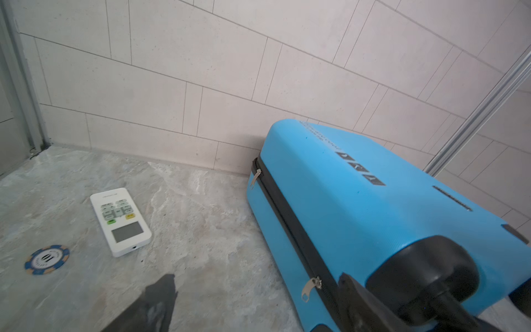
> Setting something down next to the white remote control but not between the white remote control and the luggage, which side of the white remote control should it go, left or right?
left
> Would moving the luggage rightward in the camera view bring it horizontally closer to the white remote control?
no
